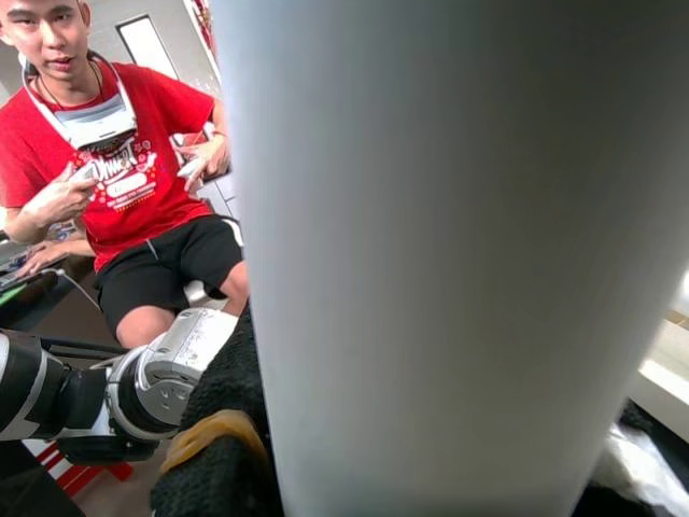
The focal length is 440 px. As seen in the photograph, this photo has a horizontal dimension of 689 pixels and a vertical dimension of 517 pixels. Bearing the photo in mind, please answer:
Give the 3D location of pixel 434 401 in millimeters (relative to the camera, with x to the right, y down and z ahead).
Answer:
(12, 20, 56)

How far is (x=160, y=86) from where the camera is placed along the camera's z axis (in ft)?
3.304

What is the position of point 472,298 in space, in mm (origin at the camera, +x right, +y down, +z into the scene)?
(15, 5, 50)

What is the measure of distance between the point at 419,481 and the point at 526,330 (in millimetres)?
29

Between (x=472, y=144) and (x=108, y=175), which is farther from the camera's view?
(x=108, y=175)

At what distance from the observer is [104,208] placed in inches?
38.89

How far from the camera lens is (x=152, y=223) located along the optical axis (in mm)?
1014

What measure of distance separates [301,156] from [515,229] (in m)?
0.024

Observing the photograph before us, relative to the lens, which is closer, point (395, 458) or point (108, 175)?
point (395, 458)

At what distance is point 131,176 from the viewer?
991mm

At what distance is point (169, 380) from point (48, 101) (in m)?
0.948

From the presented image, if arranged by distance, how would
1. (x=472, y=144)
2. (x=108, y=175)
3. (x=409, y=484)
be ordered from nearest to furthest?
(x=472, y=144) → (x=409, y=484) → (x=108, y=175)

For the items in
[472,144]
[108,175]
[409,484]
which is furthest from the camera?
[108,175]

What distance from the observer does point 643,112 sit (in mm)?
42

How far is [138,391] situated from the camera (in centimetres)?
28.7

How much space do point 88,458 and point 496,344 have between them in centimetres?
34.2

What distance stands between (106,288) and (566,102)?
109.2cm

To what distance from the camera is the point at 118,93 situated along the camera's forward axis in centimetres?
96.9

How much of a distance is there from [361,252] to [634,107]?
0.101ft

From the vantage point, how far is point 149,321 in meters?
0.915

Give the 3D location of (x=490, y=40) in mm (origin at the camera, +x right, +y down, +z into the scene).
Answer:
(14, -19, 40)

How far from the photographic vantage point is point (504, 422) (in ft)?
0.189

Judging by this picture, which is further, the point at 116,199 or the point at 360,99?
the point at 116,199
